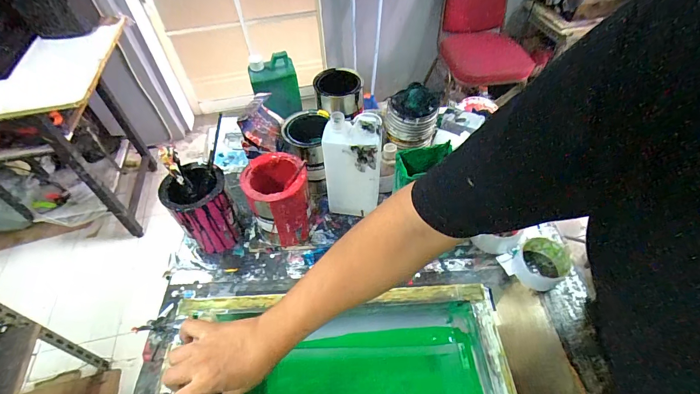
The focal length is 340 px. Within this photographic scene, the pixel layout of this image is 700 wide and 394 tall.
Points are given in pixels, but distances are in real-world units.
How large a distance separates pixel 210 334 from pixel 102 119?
1646mm

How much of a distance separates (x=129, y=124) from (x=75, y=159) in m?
0.538

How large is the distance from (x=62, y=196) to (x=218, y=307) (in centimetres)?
140.8

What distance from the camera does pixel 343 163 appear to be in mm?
574

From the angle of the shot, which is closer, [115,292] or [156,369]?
[156,369]

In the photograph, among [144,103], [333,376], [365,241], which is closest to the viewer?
[365,241]

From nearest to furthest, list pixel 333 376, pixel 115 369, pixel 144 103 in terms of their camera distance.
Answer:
pixel 333 376 → pixel 115 369 → pixel 144 103

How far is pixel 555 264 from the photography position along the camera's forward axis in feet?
2.079

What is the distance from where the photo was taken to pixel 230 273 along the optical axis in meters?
0.638

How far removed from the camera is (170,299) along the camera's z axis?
2.011ft

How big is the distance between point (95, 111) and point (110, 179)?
1.038 ft

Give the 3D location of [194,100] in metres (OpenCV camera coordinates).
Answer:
(-0.956, -0.594, 2.123)

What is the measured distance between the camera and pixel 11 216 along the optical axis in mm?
1545

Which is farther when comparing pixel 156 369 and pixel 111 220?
pixel 111 220

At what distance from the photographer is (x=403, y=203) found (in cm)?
37.9

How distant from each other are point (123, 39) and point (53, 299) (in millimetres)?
1225

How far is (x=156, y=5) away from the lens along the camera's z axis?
5.611ft

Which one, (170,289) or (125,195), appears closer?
(170,289)

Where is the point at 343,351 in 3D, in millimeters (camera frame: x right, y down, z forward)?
(-10, 243, 541)

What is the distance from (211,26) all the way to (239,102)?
0.562m

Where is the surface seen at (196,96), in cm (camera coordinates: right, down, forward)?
(-94.2, -61.7, 211.2)

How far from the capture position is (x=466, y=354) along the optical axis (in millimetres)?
541

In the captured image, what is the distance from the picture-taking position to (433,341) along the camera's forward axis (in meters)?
0.552
